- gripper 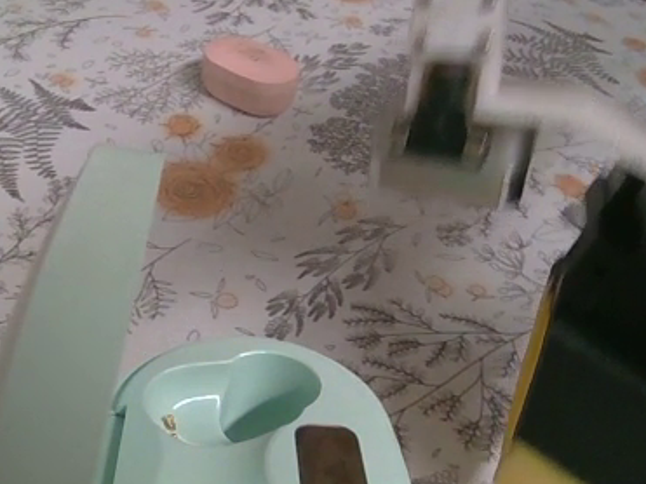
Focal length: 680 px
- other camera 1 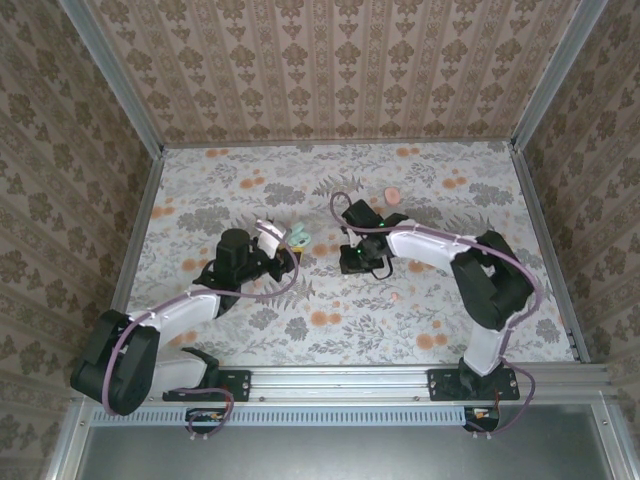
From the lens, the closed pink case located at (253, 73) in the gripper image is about 15 inches away.
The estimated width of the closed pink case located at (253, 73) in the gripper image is 2 inches.
